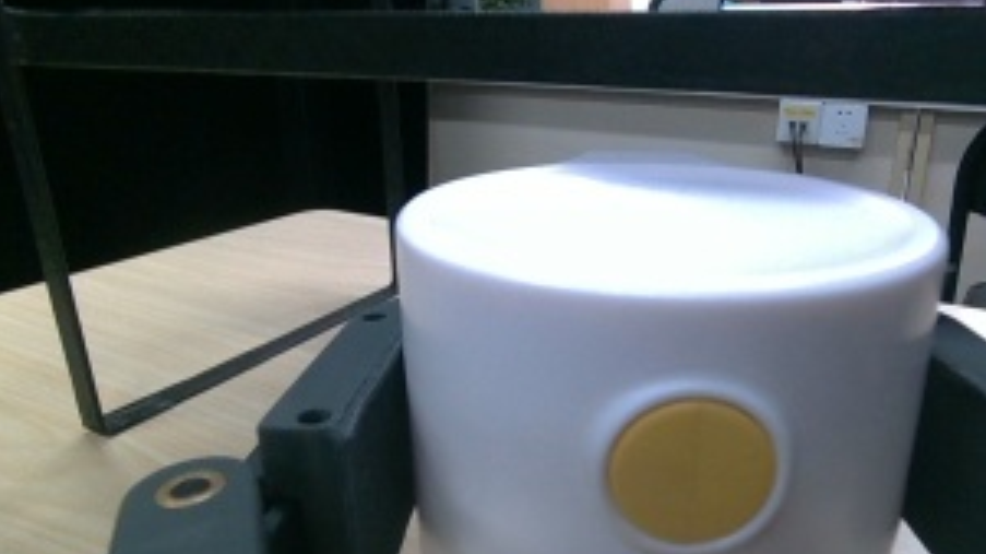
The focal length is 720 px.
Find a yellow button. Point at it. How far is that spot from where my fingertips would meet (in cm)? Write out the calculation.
Where the fingertips would meet: at (639, 342), depth ~ 11.2 cm
Yellow button: at (692, 467), depth ~ 6.4 cm
Forward = object depth - fingertip depth = 6.4 - 11.2 = -4.8 cm
Right of the fingertips ~ 0.1 cm
Down from the fingertips ~ 0.8 cm
Straight-line distance = sqrt(forward**2 + right**2 + down**2) = sqrt((-4.8)**2 + 0.1**2 + 0.8**2) = 4.9 cm
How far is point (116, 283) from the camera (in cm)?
51.3
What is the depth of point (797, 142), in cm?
154.8
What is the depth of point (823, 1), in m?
1.742
